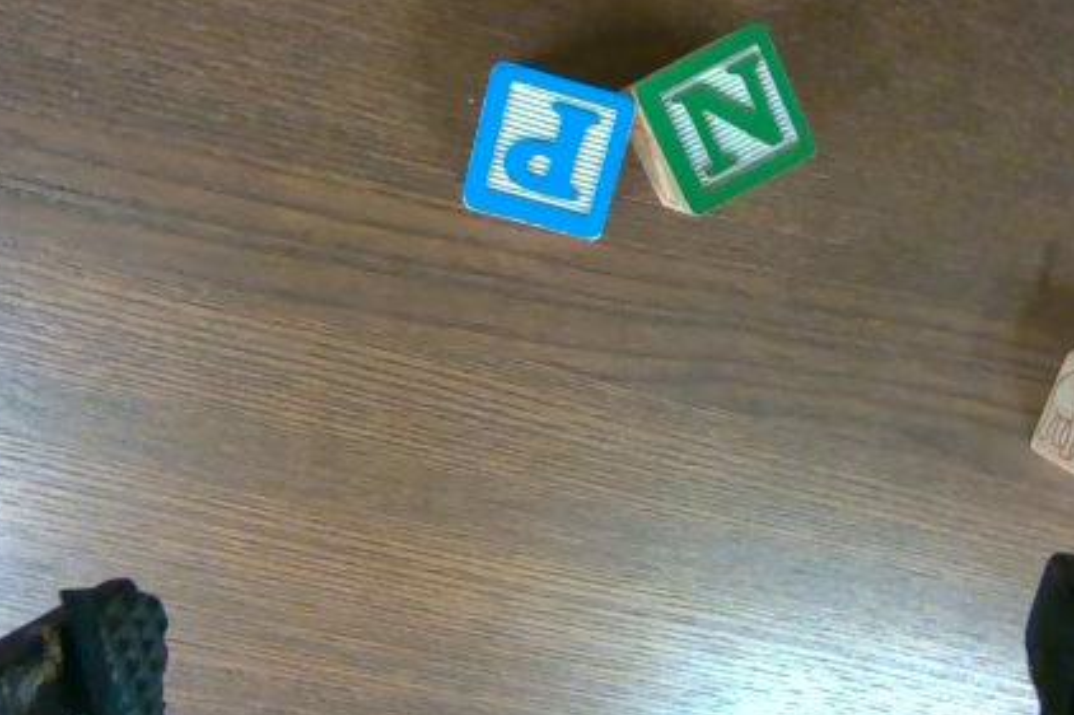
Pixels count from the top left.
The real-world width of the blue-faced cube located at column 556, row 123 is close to 0.029 meters.
